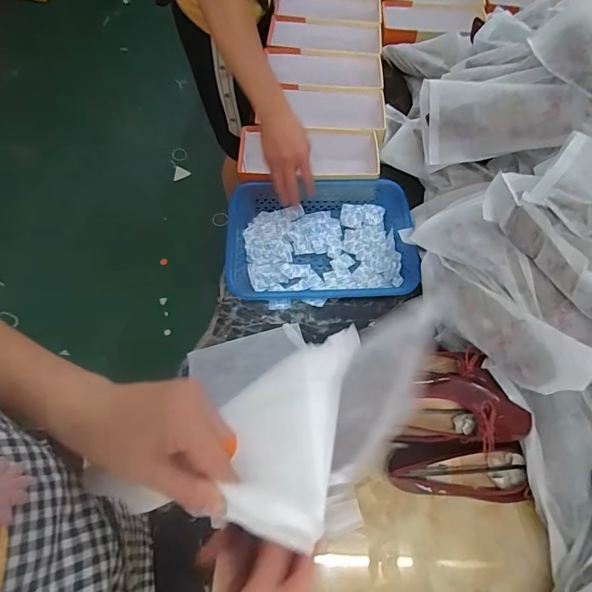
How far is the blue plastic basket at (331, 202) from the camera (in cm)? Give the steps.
Opposite edges: (223, 260), (419, 254)
Actual size: about 36.8 cm
Size in pixels = sqrt((419 - 223)^2 + (260 - 254)^2) = 196 px
Focal length: about 420 px
Distance from the camera = focal length * actual size / size in pixels = 420 * 36.8 / 196 = 78.9 cm
